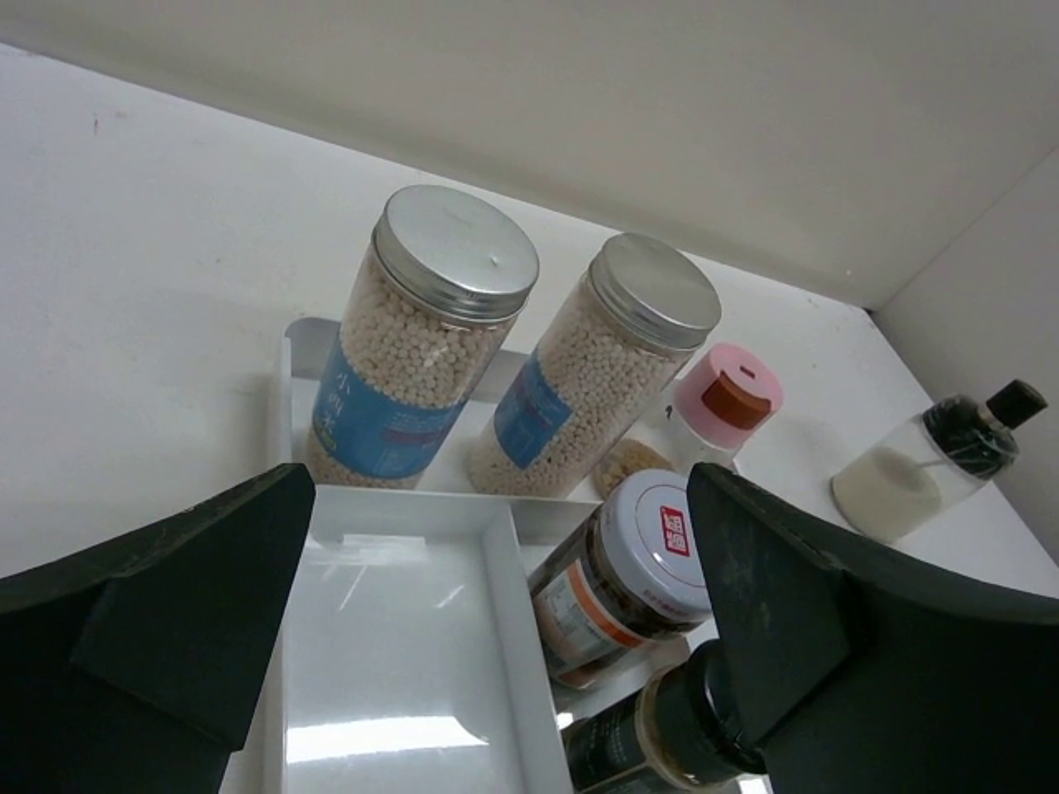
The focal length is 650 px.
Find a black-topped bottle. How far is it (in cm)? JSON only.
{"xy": [957, 445], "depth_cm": 42.2}
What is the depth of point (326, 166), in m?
0.486
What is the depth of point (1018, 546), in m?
0.579
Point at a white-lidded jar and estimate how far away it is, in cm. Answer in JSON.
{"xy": [447, 277], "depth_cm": 20.4}
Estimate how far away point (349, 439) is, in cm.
26.1
